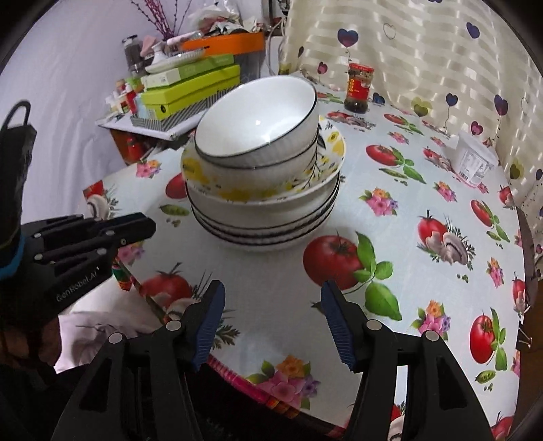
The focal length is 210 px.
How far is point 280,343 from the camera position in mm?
169

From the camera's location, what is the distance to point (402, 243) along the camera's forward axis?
224mm

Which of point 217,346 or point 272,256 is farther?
point 272,256

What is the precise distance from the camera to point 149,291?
19.7 centimetres

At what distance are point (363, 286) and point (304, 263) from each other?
6.8 cm

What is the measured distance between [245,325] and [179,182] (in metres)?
0.243

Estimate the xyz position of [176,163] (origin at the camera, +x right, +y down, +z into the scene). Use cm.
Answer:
(-17.3, -12.3, 34.2)

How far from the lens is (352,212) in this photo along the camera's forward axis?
0.255 metres

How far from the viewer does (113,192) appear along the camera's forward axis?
27.5cm

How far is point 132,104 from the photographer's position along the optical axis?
562 millimetres

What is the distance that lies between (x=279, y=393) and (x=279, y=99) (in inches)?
11.07

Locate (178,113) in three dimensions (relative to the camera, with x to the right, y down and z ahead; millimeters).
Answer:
(-237, -298, 434)

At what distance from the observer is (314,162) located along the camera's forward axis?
178 mm

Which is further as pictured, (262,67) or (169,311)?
(262,67)

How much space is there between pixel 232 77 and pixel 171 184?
1.469ft

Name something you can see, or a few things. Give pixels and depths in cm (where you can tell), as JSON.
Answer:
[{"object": "white tub", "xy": [473, 160]}, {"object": "red-lidded jar", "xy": [359, 88], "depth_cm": 39.7}, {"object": "yellow-flowered dish", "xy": [326, 159], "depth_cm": 21.5}]

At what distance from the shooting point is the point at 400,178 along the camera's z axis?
0.296 m

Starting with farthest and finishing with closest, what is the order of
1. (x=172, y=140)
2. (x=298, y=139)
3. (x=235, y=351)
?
(x=172, y=140)
(x=235, y=351)
(x=298, y=139)
